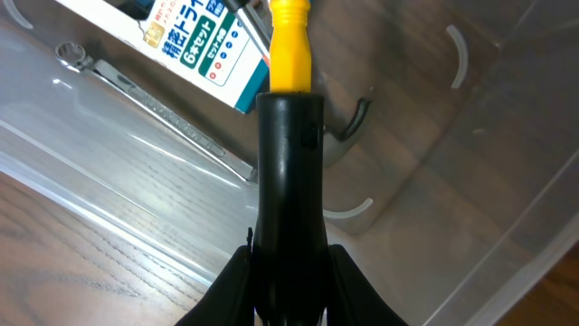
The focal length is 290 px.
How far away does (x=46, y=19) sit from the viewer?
0.181 meters

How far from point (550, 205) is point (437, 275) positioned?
0.305ft

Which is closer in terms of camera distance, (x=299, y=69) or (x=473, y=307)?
(x=299, y=69)

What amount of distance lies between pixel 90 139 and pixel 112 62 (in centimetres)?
5.4

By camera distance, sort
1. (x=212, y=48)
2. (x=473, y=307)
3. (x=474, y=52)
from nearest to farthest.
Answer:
(x=212, y=48)
(x=474, y=52)
(x=473, y=307)

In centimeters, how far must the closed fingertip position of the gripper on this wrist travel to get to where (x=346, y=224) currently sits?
12.1

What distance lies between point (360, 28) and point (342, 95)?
0.139ft

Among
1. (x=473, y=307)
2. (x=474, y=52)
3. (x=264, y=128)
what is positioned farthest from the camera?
(x=473, y=307)

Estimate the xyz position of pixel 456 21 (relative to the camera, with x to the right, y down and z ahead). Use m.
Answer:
(0.106, -0.088, 0.182)

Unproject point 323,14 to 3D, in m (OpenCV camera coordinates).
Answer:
(0.023, -0.091, 0.181)

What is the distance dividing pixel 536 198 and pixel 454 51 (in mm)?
120

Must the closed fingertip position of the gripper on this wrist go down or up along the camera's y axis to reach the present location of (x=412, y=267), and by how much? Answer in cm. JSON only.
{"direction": "down", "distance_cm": 4.3}

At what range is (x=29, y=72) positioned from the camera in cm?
18.7

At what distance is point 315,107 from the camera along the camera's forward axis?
0.077 m

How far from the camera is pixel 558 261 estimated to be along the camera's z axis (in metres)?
0.214

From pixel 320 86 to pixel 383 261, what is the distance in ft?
0.436

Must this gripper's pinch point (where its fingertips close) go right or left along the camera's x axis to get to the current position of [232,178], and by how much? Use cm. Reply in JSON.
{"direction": "left", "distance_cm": 3.7}

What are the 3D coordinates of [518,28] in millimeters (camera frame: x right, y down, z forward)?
(146, -84, 183)

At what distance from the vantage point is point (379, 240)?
8.30 inches

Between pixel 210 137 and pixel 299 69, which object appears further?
pixel 210 137

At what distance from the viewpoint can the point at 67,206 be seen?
20.5cm

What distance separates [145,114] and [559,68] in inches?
10.68

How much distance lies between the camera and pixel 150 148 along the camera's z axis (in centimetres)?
19.7

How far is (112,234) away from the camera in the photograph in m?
0.210

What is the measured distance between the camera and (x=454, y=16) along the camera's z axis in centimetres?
18.2

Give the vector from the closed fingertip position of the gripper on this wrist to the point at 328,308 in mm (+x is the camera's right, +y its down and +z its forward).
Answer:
(12, 6, -14)

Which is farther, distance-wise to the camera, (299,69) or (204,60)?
(204,60)
